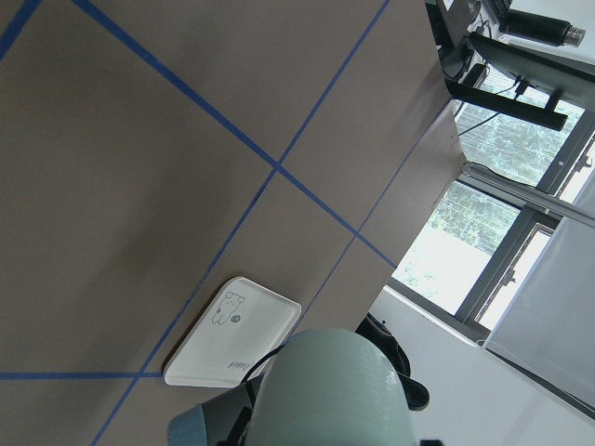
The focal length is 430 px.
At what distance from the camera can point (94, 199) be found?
47.8 cm

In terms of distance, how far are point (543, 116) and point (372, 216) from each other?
48.3 cm

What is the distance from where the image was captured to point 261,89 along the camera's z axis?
0.582 m

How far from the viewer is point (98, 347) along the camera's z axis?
589 millimetres

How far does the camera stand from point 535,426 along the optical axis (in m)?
2.001

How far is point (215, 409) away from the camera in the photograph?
0.511 m

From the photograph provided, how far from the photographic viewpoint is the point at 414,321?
238.0cm

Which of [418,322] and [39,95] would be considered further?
[418,322]

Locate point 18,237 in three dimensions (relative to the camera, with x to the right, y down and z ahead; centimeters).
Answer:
(-28.2, 1.3, 43.5)

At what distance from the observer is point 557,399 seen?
1.998 m

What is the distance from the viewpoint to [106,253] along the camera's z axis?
0.524m

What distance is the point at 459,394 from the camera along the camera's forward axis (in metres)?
2.181

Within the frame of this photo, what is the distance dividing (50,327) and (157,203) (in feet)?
0.638

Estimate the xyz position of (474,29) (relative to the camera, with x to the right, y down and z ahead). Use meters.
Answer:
(0.477, -0.527, 1.160)

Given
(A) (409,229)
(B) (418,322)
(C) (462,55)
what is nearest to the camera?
(C) (462,55)

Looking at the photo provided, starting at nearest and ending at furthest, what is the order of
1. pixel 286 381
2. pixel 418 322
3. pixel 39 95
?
pixel 286 381 → pixel 39 95 → pixel 418 322

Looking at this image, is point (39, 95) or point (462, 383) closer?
point (39, 95)

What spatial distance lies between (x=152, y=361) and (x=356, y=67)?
1.911ft

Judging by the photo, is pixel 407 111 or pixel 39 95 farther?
pixel 407 111

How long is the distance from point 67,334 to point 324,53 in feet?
1.707

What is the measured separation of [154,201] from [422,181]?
2.688 ft

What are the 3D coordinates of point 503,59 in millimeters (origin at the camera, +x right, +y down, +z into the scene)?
(449, -360, 938)

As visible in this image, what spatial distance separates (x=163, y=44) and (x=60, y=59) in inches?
4.11
